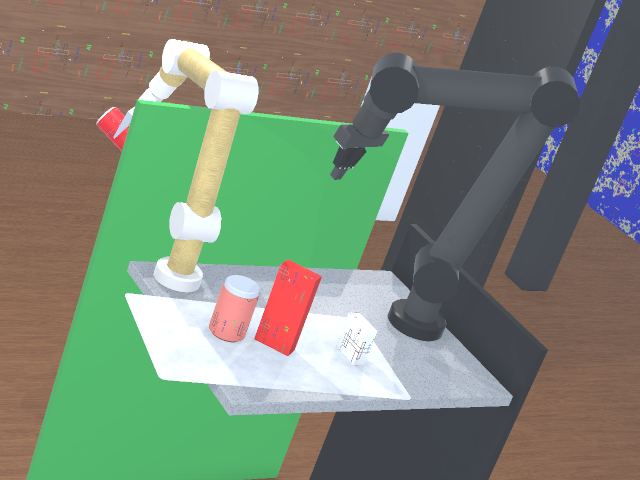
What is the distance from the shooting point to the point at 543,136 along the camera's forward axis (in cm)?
299.6

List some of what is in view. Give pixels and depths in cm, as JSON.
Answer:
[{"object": "jar", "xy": [234, 308], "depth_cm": 284.1}]

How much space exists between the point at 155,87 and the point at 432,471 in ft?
3.73

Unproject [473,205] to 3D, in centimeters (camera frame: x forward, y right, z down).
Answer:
(307.3, 34.3, -7.7)

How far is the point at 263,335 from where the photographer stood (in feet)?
9.57

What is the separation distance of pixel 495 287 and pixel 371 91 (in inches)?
109.82

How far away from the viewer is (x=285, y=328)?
289.2 centimetres

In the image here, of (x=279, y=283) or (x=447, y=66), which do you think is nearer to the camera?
(x=279, y=283)

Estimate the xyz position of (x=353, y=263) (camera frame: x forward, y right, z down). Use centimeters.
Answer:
(360.1, 8.8, 6.2)

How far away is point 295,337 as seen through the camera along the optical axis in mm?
2894

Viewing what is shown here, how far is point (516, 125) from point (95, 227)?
227.1 cm

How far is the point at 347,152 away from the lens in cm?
304.3

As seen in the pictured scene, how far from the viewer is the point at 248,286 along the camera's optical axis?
2.86m

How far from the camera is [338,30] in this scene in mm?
6250

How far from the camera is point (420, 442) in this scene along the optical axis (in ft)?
11.05

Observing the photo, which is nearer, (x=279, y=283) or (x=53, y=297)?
(x=279, y=283)

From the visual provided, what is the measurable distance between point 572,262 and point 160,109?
3.43 meters
